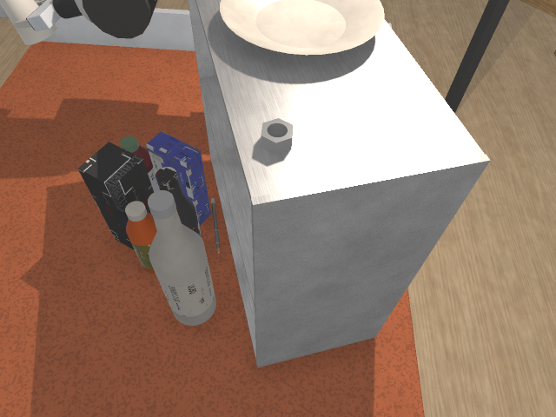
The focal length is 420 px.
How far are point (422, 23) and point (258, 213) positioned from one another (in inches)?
102.96

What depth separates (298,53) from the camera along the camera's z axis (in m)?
0.396

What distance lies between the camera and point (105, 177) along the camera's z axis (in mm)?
626

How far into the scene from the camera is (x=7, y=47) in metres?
2.242

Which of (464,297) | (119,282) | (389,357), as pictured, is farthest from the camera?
(464,297)

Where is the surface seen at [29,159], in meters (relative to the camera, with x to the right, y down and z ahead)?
(-0.542, -0.107, 0.913)

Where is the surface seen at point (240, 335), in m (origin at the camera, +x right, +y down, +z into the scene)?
(-0.063, 0.213, 0.699)

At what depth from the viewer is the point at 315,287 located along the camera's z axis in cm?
47.0

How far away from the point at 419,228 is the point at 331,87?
16.5cm

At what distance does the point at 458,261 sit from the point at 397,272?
1.189 meters

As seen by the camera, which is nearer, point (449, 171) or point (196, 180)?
point (449, 171)

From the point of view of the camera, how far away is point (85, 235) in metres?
0.804

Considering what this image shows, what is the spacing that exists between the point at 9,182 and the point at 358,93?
0.799m

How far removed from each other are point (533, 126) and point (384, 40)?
6.311ft

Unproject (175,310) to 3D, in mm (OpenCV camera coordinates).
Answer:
(-165, 163, 669)

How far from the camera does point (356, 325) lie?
2.046ft

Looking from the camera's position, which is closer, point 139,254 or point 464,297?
point 139,254

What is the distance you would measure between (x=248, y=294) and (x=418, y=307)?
2.971 ft

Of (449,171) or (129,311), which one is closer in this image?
(449,171)

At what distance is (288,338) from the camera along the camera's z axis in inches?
23.26

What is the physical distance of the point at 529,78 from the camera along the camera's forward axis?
2.226 metres

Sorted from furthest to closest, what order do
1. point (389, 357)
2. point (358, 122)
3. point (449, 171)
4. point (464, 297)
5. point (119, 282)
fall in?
point (464, 297)
point (119, 282)
point (389, 357)
point (358, 122)
point (449, 171)

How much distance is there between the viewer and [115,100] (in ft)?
3.397
